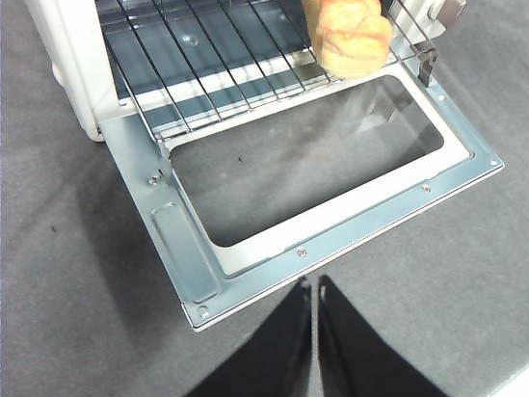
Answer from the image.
How far to the left or right of where the gripper is pointing is the bread at (350, 34)?
Right 23 millimeters.
Project the fingertip-to-bread at (350, 34) vector onto the approach axis: how long is it?
Roughly 201 millimeters.
